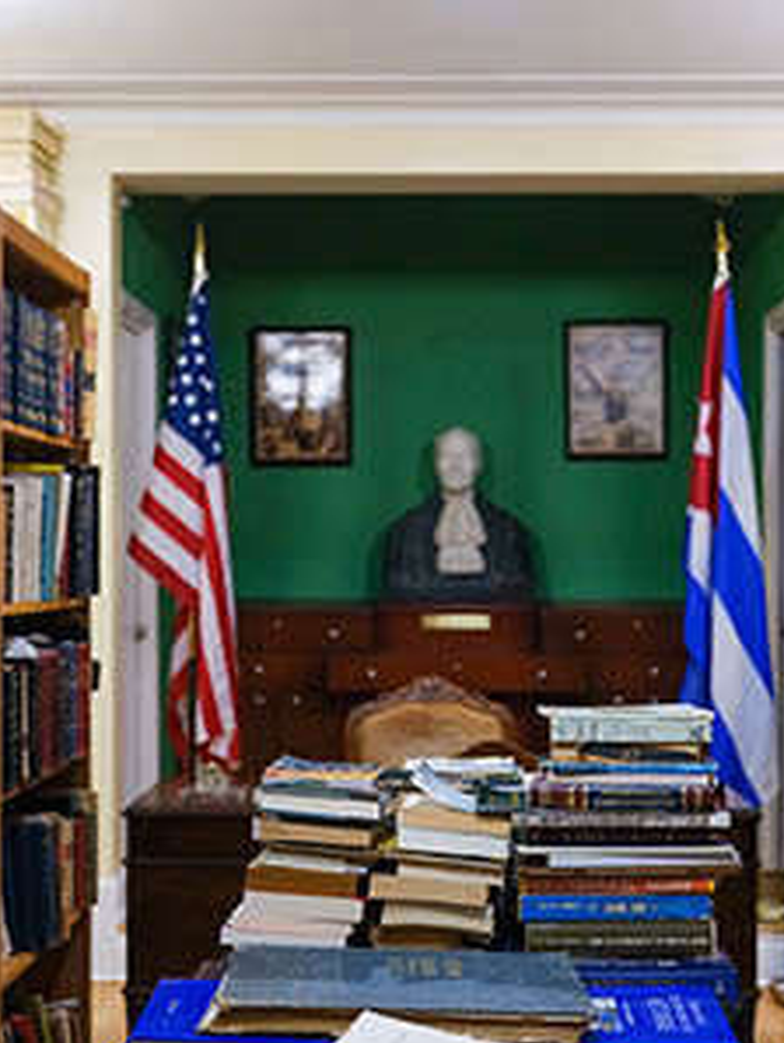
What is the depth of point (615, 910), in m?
2.285
